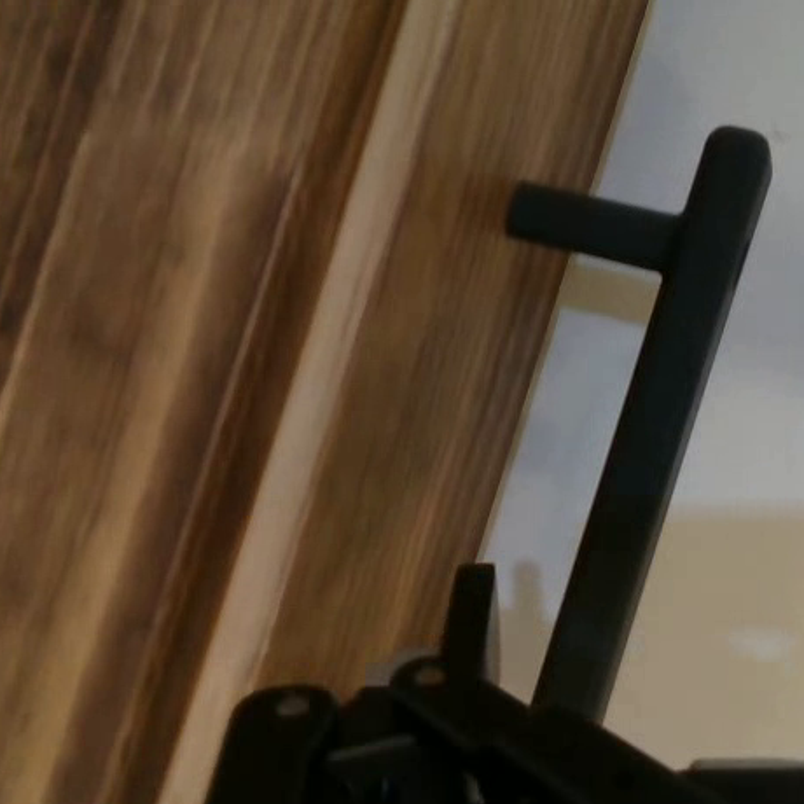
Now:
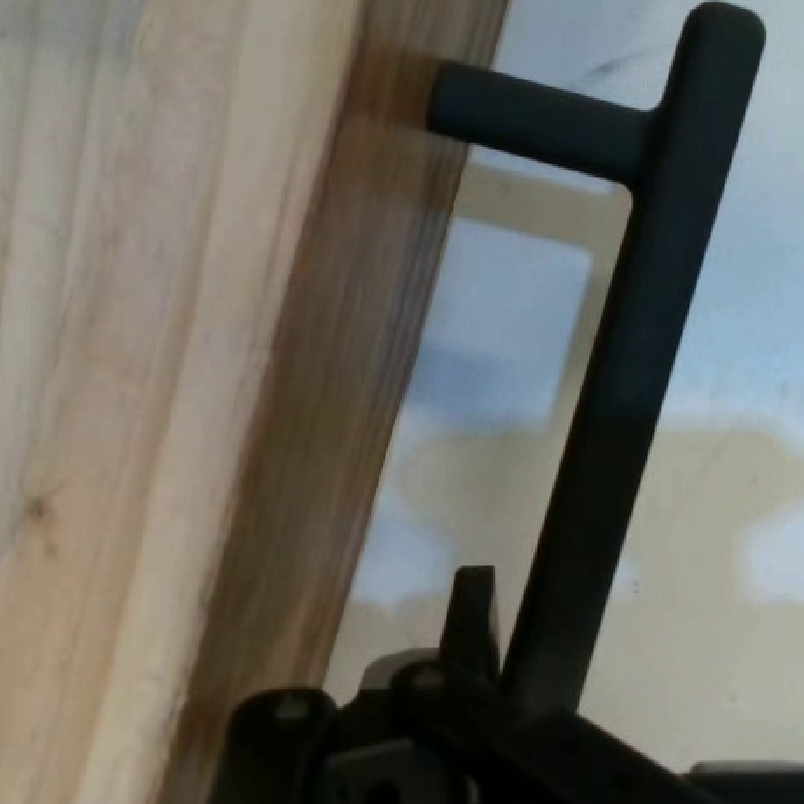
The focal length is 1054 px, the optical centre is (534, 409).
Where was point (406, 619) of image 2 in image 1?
out of view
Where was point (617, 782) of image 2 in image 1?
on the gripper
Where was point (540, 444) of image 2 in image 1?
out of view
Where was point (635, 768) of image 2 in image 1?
on the gripper
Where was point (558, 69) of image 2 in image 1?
out of view
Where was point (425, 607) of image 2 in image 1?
out of view
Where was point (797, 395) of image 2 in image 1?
out of view
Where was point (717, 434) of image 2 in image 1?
out of view
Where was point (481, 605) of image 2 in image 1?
on the gripper
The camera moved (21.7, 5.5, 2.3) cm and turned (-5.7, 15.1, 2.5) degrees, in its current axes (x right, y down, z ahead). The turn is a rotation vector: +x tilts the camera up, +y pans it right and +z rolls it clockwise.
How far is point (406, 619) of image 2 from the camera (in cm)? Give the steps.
Match in image 1: out of view, so can't triangulate
Depth ≈ 26.1 cm
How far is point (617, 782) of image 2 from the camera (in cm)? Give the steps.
Match in image 1: it moves with the camera, so can't triangulate
Depth ≈ 10.1 cm
